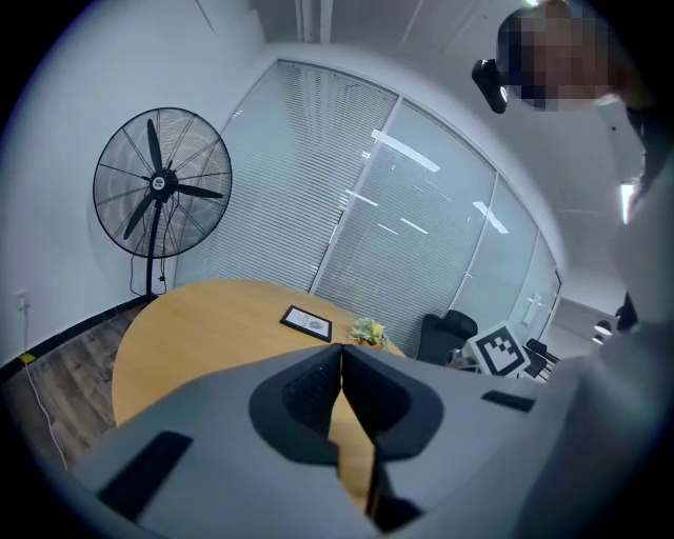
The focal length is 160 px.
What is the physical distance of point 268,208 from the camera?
36.56 inches

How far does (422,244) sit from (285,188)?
0.992 m

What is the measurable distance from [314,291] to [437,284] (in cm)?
92.4

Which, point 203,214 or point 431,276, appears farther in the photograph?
point 431,276

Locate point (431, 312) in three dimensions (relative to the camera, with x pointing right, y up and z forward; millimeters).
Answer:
(745, -353, 1144)

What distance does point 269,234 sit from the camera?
3.141 feet

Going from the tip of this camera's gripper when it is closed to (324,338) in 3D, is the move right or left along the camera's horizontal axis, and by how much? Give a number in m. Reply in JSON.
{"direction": "left", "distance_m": 0.057}

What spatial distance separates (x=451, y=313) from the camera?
3.321 ft

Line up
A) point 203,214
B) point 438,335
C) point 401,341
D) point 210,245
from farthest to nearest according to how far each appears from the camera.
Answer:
point 401,341 > point 438,335 > point 210,245 > point 203,214

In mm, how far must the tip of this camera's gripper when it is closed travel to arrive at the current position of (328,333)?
539

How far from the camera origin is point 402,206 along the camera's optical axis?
986 millimetres

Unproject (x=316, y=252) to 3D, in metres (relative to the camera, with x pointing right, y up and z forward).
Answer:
(-0.138, 0.102, 1.005)

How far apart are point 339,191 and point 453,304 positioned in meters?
1.257

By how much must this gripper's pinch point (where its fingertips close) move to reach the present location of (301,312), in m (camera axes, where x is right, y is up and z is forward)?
(-0.168, -0.141, 0.568)

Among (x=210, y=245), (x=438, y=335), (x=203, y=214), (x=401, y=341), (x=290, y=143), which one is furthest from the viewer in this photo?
(x=401, y=341)

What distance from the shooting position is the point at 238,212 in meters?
0.913

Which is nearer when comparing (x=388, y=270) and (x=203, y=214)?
(x=203, y=214)

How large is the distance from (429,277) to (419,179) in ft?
2.330

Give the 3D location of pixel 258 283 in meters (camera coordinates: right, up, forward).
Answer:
(-0.415, -0.082, 0.779)

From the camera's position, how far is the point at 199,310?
1.280ft

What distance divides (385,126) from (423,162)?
370 millimetres

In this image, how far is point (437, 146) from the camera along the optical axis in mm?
916

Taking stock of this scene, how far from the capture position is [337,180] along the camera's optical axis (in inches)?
36.71

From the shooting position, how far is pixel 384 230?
1.006 metres

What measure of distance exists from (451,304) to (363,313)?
75.6 centimetres

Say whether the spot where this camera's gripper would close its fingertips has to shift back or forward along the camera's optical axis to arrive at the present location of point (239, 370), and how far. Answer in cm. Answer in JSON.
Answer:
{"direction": "back", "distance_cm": 4.6}
